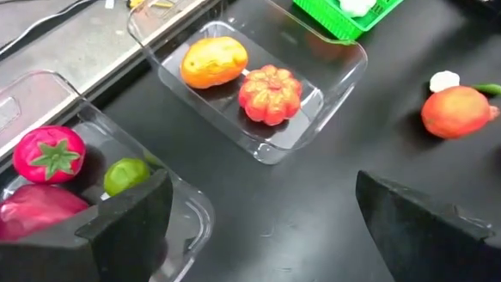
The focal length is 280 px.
Imagine someone sliding the red toy tomato at 51,149 over to the red fruit at 457,110. Right or left, in the image? -> right
Does a forward move of 10 centimeters leave the gripper's fingertips short of the red fruit at 457,110? -> Yes.
